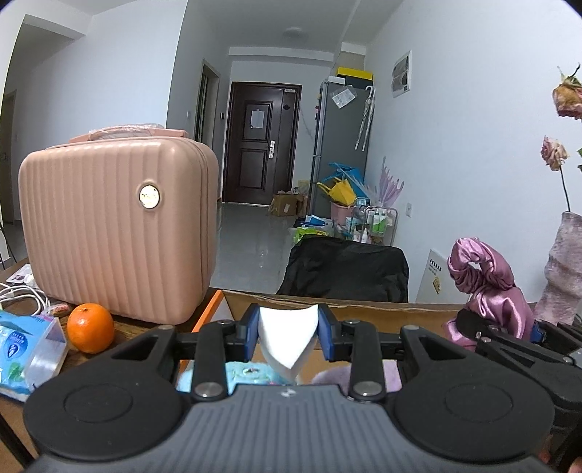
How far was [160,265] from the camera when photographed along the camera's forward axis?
0.283 metres

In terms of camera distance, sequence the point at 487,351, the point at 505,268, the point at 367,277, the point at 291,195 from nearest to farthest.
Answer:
the point at 487,351, the point at 505,268, the point at 367,277, the point at 291,195

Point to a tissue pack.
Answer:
[26,353]

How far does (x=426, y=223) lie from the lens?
1427 millimetres

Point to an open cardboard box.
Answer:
(388, 316)

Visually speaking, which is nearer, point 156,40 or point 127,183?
point 127,183

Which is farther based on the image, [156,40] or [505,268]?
[156,40]

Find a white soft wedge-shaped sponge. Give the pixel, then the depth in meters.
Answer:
[287, 337], 0.124 meters

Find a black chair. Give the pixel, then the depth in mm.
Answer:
(346, 269), 1108 mm

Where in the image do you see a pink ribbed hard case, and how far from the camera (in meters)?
(116,229), 0.267 meters

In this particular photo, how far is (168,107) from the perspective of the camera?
7.002 feet

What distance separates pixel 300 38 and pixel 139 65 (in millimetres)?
2313

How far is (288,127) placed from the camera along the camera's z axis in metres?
4.258

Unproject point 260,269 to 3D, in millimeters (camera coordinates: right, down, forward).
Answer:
(-258, 236, 2446)

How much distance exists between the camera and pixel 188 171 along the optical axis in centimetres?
26.4

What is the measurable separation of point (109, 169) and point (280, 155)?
4395 mm

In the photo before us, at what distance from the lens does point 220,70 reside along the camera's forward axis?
338.1 cm

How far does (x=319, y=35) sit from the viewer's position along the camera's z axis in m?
2.903

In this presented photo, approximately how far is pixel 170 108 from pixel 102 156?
2461 mm

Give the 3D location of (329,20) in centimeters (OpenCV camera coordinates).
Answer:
(48.0, -265.9, 242.0)

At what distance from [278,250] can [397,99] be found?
1.905 metres

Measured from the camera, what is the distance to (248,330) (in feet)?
0.348
